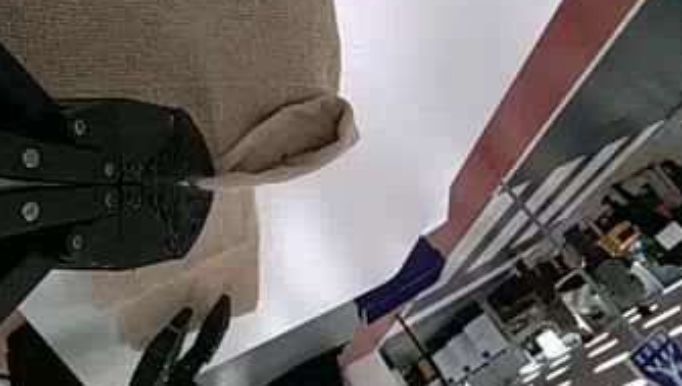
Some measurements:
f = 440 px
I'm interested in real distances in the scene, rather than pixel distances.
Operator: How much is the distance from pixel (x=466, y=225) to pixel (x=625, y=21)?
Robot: 203 cm
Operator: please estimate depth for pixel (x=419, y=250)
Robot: 243 cm
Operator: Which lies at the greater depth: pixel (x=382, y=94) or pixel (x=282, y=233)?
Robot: pixel (x=282, y=233)
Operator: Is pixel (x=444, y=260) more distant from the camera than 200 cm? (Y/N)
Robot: Y
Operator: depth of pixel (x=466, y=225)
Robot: 401 cm
